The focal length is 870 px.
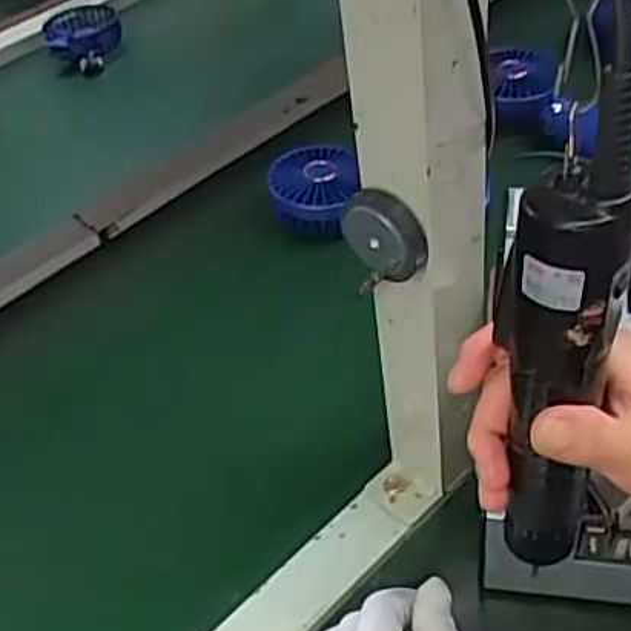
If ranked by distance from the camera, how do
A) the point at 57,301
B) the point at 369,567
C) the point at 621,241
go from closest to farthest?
the point at 621,241 < the point at 369,567 < the point at 57,301

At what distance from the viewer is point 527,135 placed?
2.462 feet

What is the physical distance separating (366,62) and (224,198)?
0.469 m

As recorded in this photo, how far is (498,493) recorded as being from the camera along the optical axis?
0.361 metres

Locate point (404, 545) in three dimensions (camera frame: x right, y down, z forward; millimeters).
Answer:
(52, 134, 499)

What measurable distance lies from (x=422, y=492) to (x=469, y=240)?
0.606 ft

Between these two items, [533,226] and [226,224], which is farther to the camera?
[226,224]

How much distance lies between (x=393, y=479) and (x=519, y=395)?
19.0 cm

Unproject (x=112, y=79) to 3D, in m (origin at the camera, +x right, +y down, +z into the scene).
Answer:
(-0.228, -0.267, 0.996)

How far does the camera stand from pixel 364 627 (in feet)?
1.345

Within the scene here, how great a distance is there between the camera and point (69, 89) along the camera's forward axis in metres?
0.973

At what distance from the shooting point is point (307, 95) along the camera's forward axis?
85.3 centimetres

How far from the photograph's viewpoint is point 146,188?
0.773 m

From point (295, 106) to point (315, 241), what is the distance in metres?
0.190

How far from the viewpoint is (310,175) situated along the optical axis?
2.331 ft

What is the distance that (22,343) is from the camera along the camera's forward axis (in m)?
0.686

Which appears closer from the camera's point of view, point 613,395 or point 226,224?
point 613,395

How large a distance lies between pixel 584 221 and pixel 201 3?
0.858 metres

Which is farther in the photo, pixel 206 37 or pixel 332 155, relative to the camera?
pixel 206 37

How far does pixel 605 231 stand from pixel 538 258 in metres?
0.024

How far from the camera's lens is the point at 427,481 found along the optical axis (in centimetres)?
52.1

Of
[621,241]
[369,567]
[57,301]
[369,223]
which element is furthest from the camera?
[57,301]

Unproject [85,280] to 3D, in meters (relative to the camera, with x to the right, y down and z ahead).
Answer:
(-0.191, -0.029, 0.730)
